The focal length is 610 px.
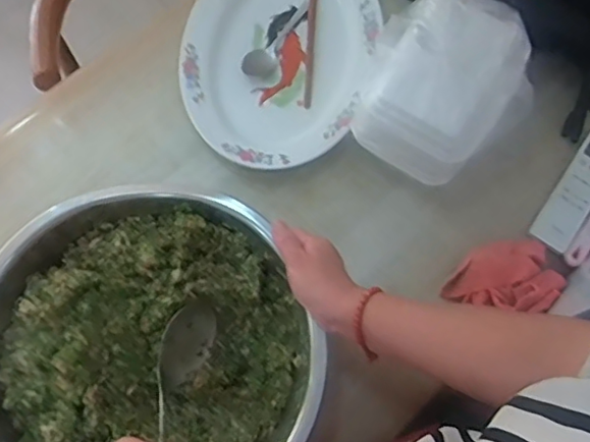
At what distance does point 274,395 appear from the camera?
25.12 inches

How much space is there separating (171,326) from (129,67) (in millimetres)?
356

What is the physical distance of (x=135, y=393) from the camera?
0.62 meters

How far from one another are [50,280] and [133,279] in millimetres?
86

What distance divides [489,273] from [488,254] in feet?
0.07

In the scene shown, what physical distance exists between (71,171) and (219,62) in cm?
23.7

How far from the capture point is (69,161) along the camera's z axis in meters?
0.77

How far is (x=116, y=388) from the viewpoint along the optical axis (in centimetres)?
61.6

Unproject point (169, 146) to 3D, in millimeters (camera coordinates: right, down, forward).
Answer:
(-162, -97, 793)

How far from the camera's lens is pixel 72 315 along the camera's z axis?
0.62 metres

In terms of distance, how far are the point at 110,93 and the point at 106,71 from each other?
2.9 cm

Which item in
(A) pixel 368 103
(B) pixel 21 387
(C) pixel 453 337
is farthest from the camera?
(A) pixel 368 103

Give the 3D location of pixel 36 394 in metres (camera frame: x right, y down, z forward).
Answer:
(-0.255, 0.171, 0.604)

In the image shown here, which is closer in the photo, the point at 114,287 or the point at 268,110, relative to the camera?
the point at 114,287

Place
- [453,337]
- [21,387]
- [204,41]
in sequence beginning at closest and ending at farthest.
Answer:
[453,337]
[21,387]
[204,41]

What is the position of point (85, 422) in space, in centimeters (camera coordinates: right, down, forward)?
(-20.3, 19.5, 59.5)

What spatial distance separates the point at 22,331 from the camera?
63.0 cm

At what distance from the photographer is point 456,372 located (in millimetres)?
497

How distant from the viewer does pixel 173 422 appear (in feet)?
2.09

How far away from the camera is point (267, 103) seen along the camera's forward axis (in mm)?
822

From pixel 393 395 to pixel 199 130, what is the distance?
40.8cm

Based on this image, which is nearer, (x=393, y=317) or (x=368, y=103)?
(x=393, y=317)

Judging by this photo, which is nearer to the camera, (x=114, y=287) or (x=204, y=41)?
(x=114, y=287)
